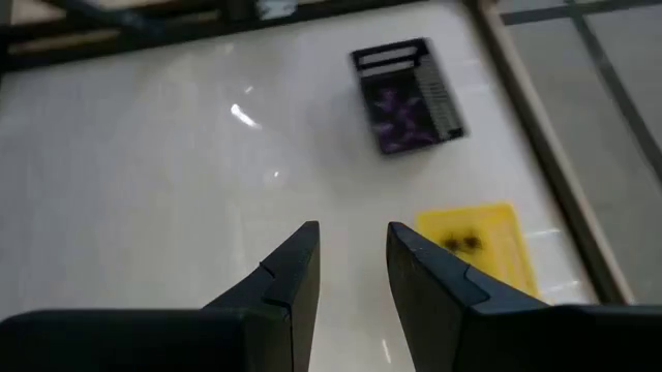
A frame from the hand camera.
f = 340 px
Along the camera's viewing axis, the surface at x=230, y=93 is 49.1 cm out.
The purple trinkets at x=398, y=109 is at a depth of 47.8 cm.
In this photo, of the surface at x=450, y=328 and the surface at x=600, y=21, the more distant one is the surface at x=600, y=21.
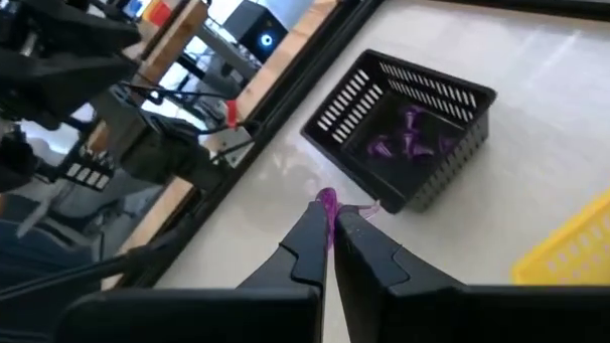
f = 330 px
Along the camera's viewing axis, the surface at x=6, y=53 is 20.7 cm out.
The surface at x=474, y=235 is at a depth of 24.3 cm.
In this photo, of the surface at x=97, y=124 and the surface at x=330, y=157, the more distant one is the surface at x=97, y=124.
